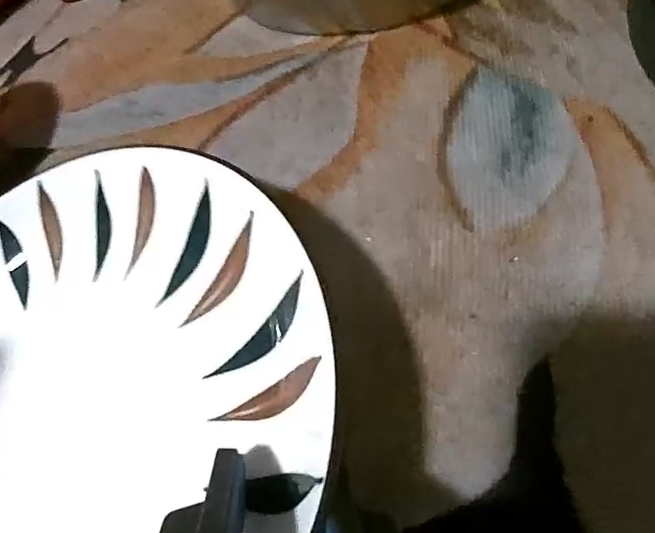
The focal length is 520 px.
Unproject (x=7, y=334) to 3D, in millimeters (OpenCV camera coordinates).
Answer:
(-125, 23, 175)

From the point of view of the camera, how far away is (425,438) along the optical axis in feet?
0.45

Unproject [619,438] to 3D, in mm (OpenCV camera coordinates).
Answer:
(83, 44, 123)

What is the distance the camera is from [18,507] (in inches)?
5.57

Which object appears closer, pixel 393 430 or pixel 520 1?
pixel 393 430

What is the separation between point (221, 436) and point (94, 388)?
5.5cm

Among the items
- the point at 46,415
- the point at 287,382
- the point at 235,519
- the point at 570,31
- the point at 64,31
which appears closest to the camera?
the point at 235,519

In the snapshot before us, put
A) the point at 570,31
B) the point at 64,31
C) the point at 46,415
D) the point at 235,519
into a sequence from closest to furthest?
the point at 235,519, the point at 46,415, the point at 570,31, the point at 64,31

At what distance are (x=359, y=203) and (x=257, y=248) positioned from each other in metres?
0.04

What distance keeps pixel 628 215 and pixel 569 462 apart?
81 millimetres

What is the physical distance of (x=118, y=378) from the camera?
0.517 ft

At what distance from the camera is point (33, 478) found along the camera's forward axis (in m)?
0.15

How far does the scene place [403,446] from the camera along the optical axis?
0.446ft

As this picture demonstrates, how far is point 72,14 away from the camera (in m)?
0.28

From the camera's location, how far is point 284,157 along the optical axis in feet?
0.61

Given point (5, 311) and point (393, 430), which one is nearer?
point (393, 430)

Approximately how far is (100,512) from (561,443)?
139mm

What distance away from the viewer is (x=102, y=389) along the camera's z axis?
0.16 m

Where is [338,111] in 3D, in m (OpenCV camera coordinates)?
(0.005, -0.059, 0.191)

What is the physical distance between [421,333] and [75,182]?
0.437ft

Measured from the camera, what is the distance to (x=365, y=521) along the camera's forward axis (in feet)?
0.29

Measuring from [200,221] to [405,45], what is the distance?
11.4 centimetres

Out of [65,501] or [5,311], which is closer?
[65,501]
